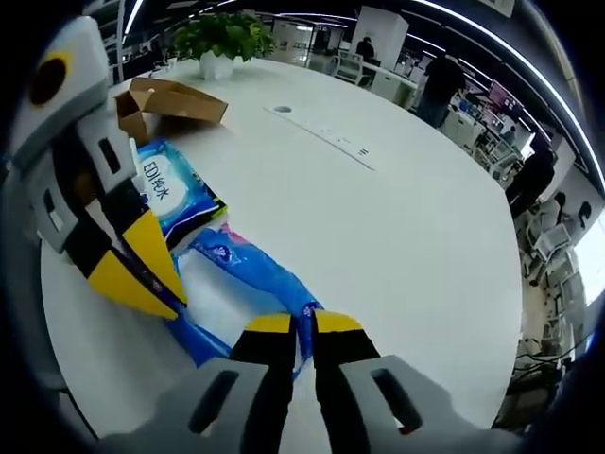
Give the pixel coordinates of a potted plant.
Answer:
(222, 43)

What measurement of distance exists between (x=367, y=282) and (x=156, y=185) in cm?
24.5

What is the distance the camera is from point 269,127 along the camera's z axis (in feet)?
1.11

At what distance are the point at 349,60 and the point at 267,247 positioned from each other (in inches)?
132.36

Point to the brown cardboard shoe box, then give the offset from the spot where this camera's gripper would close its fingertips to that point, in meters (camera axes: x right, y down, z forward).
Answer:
[161, 99], offset (-0.211, -0.229, 0.057)

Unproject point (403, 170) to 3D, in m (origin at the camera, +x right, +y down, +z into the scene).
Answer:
(0.188, -0.099, 0.332)

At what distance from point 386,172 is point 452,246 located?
0.544 feet

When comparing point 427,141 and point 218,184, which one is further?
point 427,141

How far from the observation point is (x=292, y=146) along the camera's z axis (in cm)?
31.0

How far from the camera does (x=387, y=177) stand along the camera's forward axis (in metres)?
0.31

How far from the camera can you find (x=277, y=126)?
1.135 feet

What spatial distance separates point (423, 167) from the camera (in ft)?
1.20

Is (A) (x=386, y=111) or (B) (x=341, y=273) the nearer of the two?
(B) (x=341, y=273)

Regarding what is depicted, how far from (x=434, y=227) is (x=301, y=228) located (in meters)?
0.21

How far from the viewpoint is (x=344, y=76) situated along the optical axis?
247.6cm

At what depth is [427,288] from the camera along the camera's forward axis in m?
0.19

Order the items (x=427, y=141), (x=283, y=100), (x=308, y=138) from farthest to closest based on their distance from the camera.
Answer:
(x=427, y=141) > (x=283, y=100) > (x=308, y=138)

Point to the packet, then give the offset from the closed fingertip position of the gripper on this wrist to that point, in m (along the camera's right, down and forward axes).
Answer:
(255, 270), offset (-0.042, -0.025, -0.002)

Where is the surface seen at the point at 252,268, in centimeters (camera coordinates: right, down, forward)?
(-3.3, 2.9, 12.6)

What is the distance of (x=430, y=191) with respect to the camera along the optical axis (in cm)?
31.2
